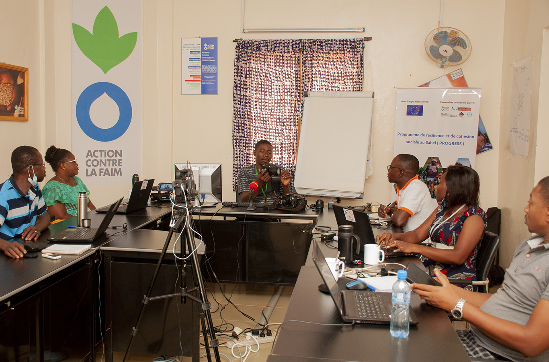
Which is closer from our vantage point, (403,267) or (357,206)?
(403,267)

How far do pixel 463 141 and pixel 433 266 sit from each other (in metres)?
2.72

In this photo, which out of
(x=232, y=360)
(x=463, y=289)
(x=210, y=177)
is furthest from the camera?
(x=210, y=177)

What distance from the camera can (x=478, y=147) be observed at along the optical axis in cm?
474

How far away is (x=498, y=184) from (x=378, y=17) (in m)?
2.46

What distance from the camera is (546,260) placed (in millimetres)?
1440

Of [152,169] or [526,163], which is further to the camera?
[152,169]

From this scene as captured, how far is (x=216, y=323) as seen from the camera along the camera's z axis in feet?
10.6

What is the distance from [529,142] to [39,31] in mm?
5301

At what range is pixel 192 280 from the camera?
247 centimetres

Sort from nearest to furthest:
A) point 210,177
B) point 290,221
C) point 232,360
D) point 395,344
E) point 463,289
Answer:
point 395,344 → point 463,289 → point 232,360 → point 210,177 → point 290,221

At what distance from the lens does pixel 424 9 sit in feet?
15.7

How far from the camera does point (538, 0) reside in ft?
12.1

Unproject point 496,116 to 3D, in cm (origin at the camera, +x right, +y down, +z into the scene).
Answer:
(262, -76, 471)

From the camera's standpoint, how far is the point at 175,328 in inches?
97.3

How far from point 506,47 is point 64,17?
5.13 m

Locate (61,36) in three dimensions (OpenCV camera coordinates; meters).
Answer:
(-2.52, -1.70, 4.73)

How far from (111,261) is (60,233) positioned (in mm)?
437

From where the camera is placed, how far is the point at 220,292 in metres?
3.94

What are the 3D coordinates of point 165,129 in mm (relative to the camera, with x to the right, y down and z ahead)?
(-1465, -693, 5375)

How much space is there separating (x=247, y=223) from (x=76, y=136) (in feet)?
8.36

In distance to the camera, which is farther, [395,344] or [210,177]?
[210,177]

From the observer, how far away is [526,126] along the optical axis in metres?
3.91
